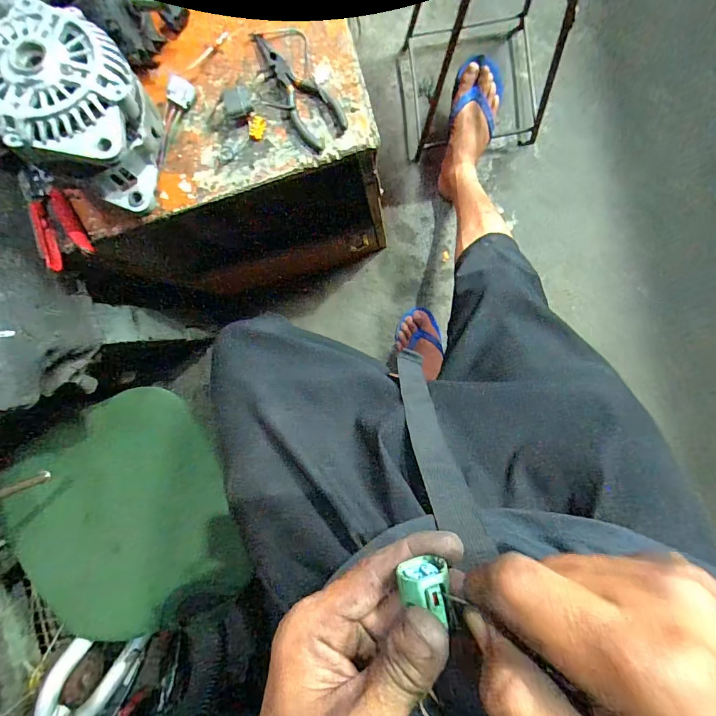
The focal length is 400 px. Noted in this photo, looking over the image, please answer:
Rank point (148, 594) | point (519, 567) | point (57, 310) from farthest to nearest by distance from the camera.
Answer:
1. point (148, 594)
2. point (57, 310)
3. point (519, 567)

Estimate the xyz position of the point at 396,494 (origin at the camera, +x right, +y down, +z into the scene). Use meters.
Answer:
(0.031, 0.109, 0.322)

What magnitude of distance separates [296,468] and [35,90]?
40.3 centimetres

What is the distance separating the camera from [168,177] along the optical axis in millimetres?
479

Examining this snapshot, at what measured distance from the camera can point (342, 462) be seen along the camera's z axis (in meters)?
0.364

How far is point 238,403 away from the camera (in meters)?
0.447

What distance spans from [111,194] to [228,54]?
0.215 metres

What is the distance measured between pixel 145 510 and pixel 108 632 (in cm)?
22.2

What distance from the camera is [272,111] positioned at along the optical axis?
18.04 inches

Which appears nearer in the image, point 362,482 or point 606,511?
point 606,511

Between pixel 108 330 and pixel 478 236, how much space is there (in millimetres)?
602

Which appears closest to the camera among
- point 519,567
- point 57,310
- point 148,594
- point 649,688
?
point 649,688

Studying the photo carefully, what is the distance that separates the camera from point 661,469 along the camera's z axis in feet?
1.058

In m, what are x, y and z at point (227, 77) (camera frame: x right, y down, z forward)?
(-0.153, -0.330, 0.471)

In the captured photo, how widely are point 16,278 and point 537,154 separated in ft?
3.275

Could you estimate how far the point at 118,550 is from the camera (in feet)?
2.381

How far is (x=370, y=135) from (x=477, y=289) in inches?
8.70

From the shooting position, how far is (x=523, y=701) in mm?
130

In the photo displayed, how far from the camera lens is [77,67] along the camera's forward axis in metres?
0.356

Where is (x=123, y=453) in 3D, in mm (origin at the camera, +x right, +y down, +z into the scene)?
(-413, 168, 706)

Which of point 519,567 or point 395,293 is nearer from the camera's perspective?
point 519,567

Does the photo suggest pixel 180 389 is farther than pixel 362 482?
Yes

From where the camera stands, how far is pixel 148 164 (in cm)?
43.3
